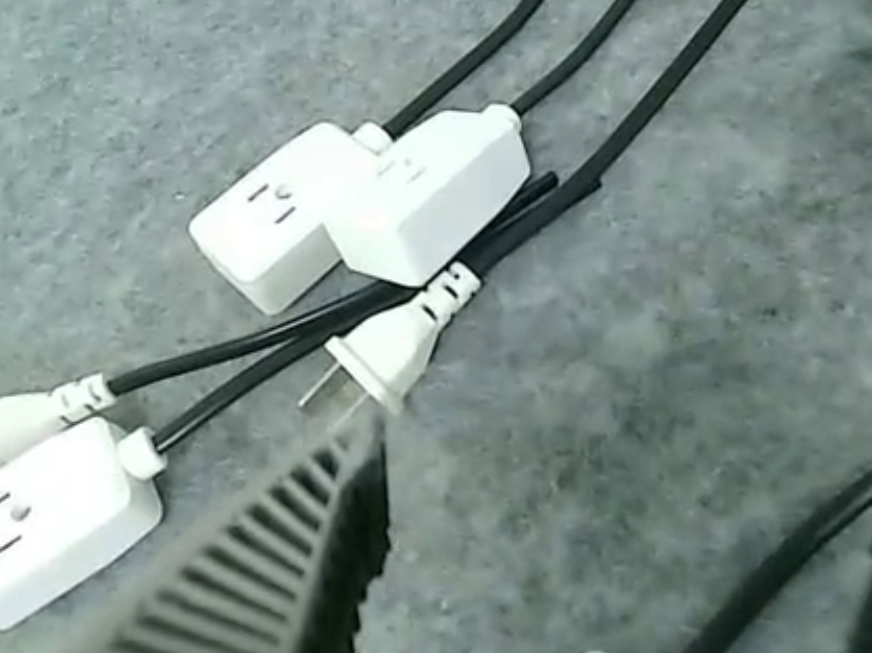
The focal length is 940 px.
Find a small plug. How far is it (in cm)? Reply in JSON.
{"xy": [384, 355], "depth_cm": 21.8}
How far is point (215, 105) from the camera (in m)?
0.29
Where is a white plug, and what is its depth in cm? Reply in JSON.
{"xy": [55, 514], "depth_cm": 21.3}
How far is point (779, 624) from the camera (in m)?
0.18
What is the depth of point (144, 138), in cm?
29.2
